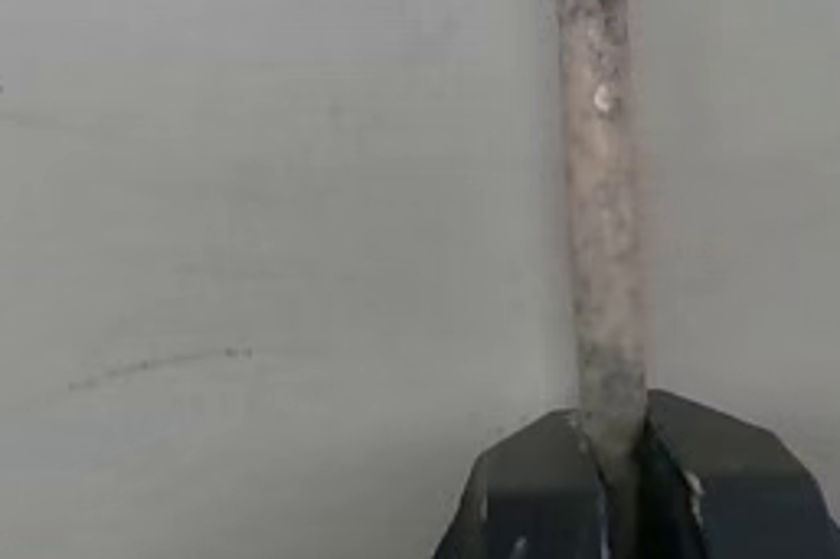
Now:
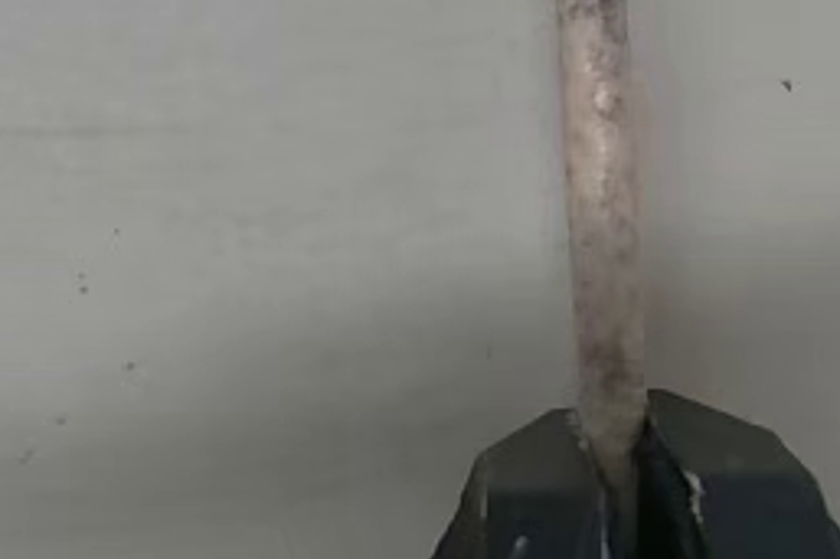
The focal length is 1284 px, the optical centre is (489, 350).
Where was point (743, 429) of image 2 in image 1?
on the gripper
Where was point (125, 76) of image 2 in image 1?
out of view
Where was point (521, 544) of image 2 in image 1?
on the gripper
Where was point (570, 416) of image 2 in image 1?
on the gripper
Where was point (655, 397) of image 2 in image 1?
on the gripper
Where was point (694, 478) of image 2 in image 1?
on the gripper
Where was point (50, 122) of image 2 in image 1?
out of view
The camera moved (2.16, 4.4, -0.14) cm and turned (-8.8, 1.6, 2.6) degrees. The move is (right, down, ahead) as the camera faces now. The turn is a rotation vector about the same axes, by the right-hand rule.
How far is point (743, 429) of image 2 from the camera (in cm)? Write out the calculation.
In image 1: it moves with the camera, so can't triangulate
Estimated depth ≈ 8.5 cm
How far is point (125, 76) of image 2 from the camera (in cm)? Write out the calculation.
In image 1: out of view, so can't triangulate
Estimated depth ≈ 10.5 cm
